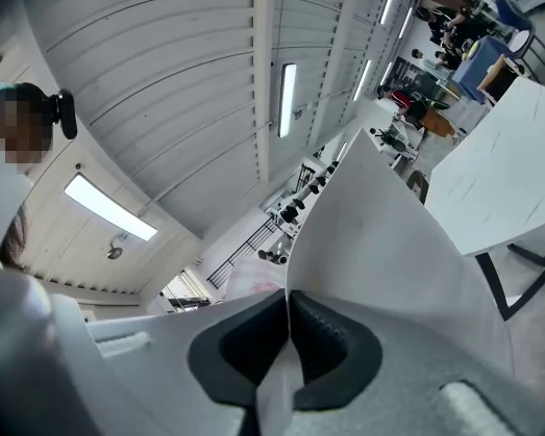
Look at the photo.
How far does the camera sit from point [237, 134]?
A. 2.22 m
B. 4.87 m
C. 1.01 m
A
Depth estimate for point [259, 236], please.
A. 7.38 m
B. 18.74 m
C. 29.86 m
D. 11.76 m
A
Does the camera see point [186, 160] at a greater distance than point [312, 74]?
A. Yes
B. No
B
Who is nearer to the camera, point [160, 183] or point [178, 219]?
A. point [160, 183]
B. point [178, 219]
A
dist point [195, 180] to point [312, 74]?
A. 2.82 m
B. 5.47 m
A
